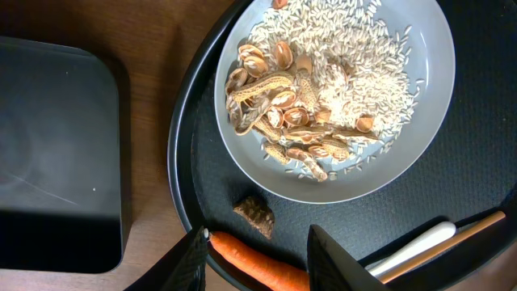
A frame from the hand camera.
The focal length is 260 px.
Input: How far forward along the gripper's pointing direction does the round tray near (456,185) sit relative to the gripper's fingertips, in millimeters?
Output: About 149 millimeters, forward only.
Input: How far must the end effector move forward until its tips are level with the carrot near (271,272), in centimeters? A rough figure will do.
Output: 11 centimeters or so.
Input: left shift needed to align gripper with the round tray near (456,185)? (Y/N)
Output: N.
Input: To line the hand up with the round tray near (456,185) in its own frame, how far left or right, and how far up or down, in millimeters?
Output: It's 201 millimeters right and 80 millimeters down in the gripper's frame.
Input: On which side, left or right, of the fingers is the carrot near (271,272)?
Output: I'm going with right.
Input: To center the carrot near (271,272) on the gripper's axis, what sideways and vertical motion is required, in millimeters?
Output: The sideways and vertical offset from the gripper's axis to the carrot near (271,272) is 13 millimeters right and 159 millimeters down.
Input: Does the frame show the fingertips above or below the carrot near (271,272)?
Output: In the frame, the fingertips are above the carrot near (271,272).
